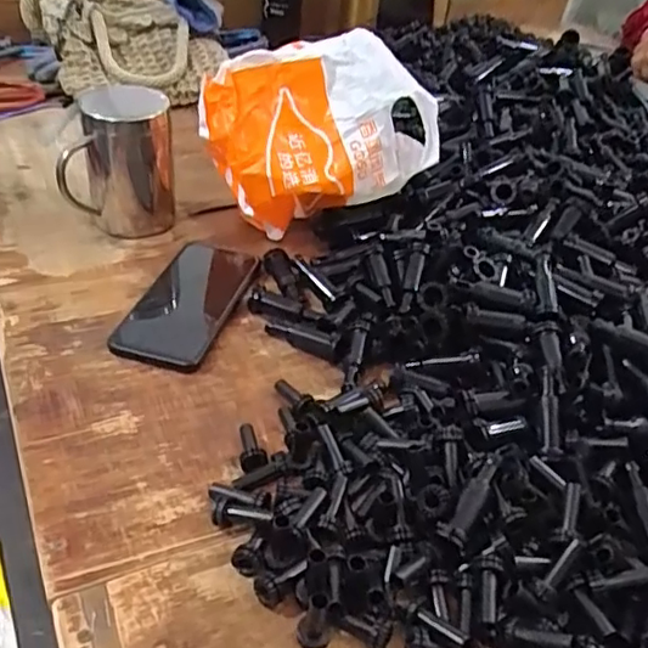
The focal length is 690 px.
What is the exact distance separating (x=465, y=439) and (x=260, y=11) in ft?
2.75

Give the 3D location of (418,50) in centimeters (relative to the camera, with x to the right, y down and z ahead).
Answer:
(13.8, -39.7, 101.0)

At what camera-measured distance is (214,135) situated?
58.6 centimetres

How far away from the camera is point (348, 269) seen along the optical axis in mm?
616

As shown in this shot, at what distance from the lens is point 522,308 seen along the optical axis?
0.52 meters

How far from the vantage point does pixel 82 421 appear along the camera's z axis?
18.53 inches

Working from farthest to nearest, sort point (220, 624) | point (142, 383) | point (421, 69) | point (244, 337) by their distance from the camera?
point (421, 69) → point (244, 337) → point (142, 383) → point (220, 624)

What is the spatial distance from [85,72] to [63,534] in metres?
0.68

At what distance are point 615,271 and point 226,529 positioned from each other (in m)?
0.38

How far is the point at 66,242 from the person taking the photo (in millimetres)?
651

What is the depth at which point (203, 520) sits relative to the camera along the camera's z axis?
42.0 centimetres

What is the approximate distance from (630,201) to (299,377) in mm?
373

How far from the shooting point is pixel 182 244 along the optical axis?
2.154 ft

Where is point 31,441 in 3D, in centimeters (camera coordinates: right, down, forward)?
(-19.4, 7.8, 45.3)

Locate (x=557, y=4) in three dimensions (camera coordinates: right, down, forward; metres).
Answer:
(0.434, -0.594, 1.298)

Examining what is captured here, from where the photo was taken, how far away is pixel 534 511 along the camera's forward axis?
1.355 feet

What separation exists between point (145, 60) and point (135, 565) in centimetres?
74.1

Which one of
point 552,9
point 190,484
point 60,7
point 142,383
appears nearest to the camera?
point 190,484

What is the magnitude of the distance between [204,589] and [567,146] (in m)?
0.61

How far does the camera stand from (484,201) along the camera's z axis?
2.166 feet

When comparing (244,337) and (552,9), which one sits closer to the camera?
(244,337)

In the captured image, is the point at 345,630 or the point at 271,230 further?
the point at 271,230

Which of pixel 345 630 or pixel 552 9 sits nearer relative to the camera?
pixel 345 630
